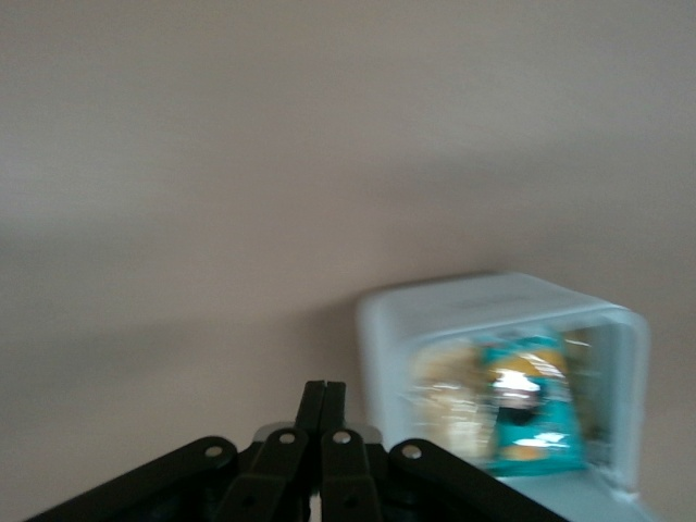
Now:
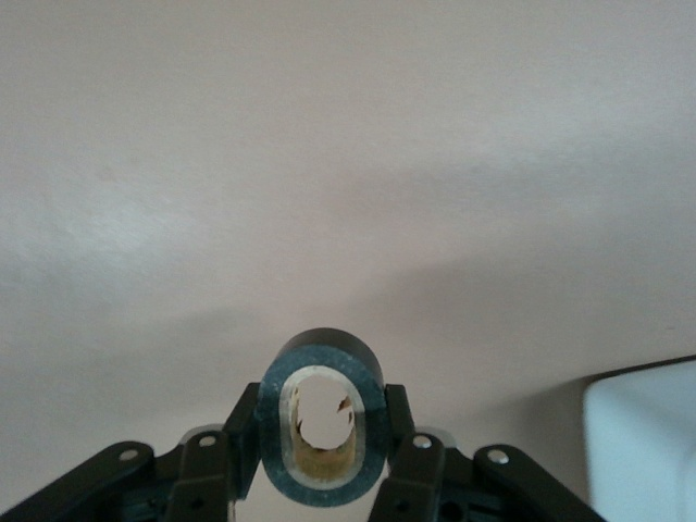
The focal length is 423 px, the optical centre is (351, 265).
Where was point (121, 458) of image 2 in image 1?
on the gripper
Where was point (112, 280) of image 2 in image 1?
out of view
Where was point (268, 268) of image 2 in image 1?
[68, 177]
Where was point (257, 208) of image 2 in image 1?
[53, 118]
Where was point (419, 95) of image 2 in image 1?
[211, 17]
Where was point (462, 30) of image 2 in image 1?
out of view
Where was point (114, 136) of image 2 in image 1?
out of view
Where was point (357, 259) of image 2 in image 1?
[156, 173]
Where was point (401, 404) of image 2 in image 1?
on the gripper
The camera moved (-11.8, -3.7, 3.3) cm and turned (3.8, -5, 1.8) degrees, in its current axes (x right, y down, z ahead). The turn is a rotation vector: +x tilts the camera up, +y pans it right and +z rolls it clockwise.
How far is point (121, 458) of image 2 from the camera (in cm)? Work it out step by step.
In image 1: it moves with the camera, so can't triangulate
Estimated depth ~ 10.6 cm
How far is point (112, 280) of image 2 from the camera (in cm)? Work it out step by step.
In image 1: out of view, so can't triangulate
Estimated depth ~ 27.0 cm
